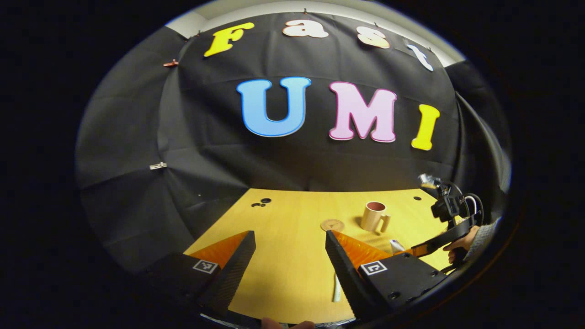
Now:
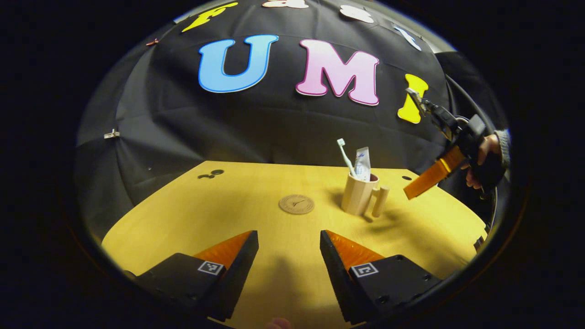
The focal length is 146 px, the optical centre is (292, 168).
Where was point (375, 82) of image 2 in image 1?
[393, 119]
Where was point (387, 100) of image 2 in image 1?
[402, 133]
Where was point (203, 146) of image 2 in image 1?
[248, 176]
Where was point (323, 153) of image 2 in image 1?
[350, 182]
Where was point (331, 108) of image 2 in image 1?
[357, 148]
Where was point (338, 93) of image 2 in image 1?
[362, 135]
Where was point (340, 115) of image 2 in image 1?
[364, 153]
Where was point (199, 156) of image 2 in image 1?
[244, 185]
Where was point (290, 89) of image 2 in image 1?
[324, 134]
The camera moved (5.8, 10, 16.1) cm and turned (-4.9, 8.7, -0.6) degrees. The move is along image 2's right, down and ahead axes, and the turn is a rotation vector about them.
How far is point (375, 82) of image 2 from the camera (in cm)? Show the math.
Match in image 1: (393, 119)
Lens distortion: too large to triangulate
Depth ≈ 45.0 cm
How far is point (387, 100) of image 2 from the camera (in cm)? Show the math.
Match in image 1: (402, 133)
Lens distortion: too large to triangulate
Depth ≈ 49.1 cm
